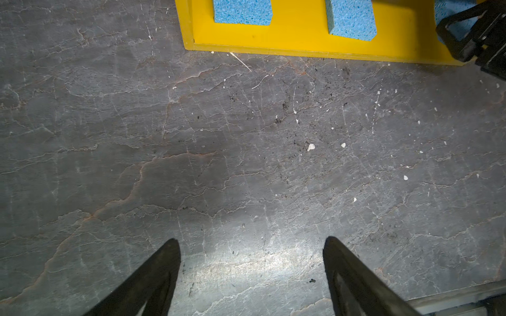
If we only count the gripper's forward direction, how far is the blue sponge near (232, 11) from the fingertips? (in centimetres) Approx. 20.8 centimetres
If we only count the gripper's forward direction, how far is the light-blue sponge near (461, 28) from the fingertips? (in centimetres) Approx. 21.7 centimetres
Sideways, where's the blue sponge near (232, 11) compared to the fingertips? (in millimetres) Left by 25 millimetres
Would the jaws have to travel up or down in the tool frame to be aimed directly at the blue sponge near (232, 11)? Up
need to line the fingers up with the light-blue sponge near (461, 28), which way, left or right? Right
